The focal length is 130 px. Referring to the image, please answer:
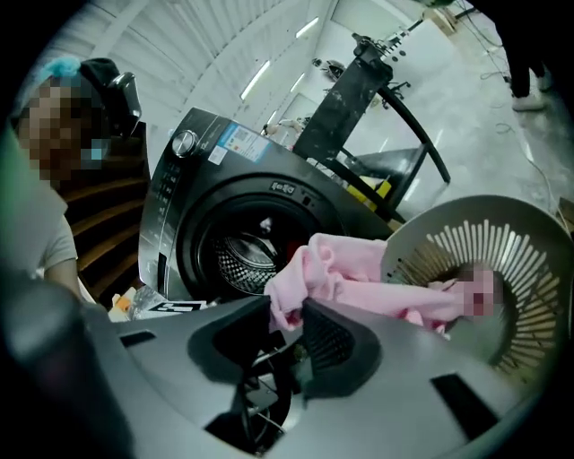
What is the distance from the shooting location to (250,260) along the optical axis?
0.79 metres

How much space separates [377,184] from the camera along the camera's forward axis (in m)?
0.62

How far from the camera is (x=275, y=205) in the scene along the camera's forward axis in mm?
320

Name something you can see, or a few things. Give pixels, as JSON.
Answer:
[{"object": "laundry basket", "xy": [502, 260]}]

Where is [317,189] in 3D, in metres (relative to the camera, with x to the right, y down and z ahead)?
(0.069, -0.098, 0.316)

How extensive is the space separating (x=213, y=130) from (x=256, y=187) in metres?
0.17

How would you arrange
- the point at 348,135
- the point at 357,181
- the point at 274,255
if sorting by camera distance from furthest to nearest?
the point at 274,255 > the point at 357,181 > the point at 348,135

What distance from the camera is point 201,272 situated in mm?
326

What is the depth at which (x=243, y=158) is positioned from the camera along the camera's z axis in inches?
10.56

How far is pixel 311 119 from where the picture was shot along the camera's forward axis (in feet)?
1.24

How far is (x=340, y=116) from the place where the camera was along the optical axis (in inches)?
14.75

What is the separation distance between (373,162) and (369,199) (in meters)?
0.48

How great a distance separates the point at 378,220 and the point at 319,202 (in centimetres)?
21.3

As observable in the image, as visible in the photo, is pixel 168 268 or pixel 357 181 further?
pixel 357 181

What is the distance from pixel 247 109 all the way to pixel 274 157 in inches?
167.08

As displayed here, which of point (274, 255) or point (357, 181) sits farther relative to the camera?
point (274, 255)

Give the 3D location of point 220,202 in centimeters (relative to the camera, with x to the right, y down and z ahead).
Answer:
(-16.3, -6.5, 29.3)

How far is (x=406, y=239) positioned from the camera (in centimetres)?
22.0
